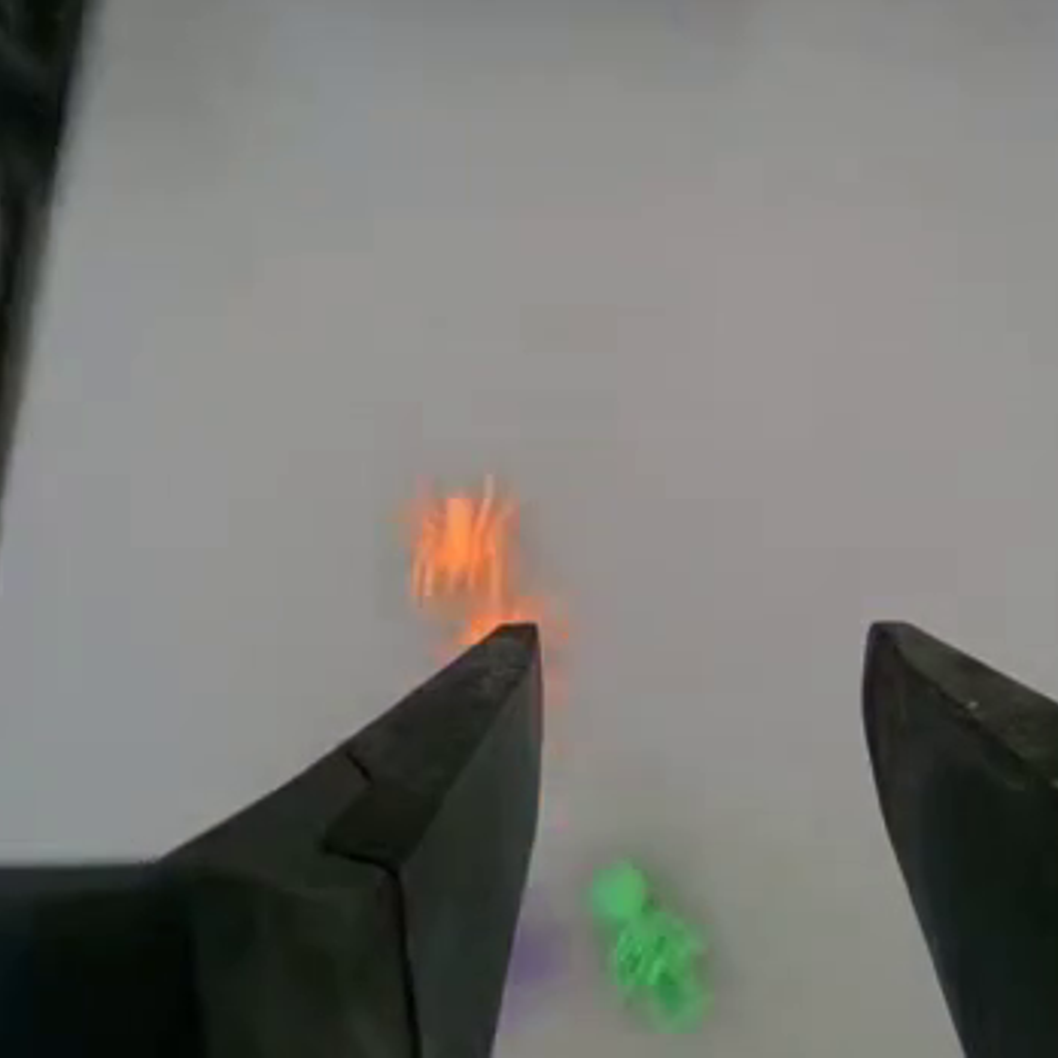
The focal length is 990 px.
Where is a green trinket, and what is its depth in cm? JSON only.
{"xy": [643, 943], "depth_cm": 21.8}
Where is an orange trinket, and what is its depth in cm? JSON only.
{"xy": [457, 548], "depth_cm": 23.9}
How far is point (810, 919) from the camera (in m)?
0.218
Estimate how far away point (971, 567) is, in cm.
23.6
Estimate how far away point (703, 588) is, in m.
0.236
